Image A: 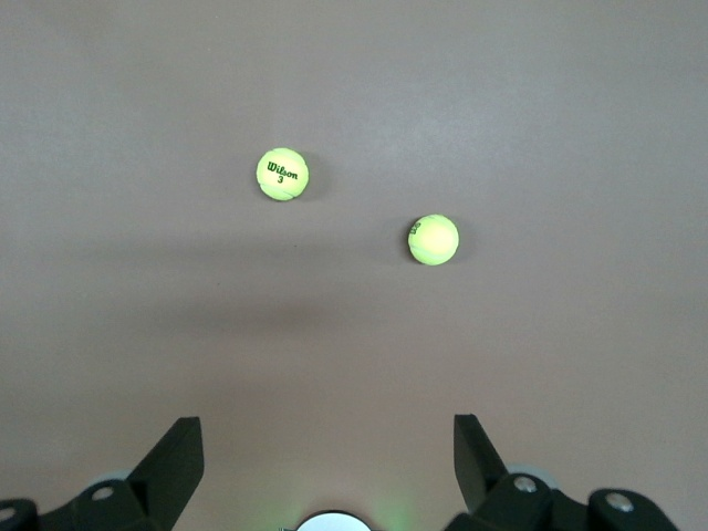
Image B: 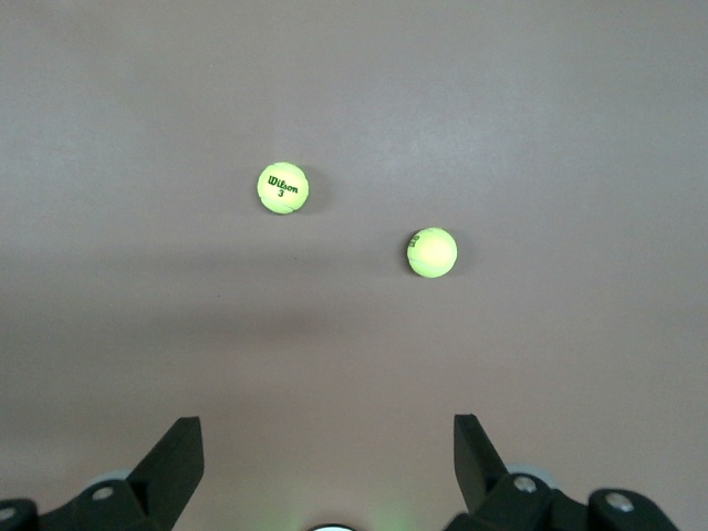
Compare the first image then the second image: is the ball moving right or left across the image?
left
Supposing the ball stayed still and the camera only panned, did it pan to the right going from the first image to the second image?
yes
